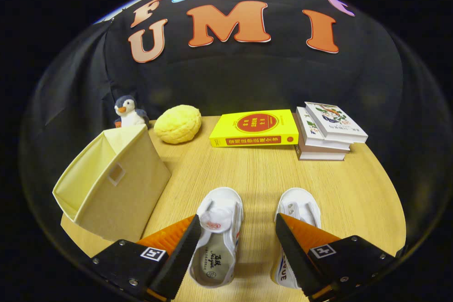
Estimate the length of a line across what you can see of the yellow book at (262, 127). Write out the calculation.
True span ≈ 25.6 cm
Opposite edges: (213, 129), (297, 126)
Span in pixels = √((297 − 213)² + (129 − 126)²) = 84 px
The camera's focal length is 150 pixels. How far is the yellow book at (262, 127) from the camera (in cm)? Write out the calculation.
Distance = focal length × true span / span in pixels = 150 × 25.6 / 84 = 45.7 cm
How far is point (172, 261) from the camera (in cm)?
6.4
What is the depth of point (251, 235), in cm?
23.1
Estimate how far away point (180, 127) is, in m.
0.431
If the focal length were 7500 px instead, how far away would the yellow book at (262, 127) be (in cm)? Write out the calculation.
Distance = focal length × true span / span in pixels = 7500 × 25.6 / 84 = 2285.7 cm
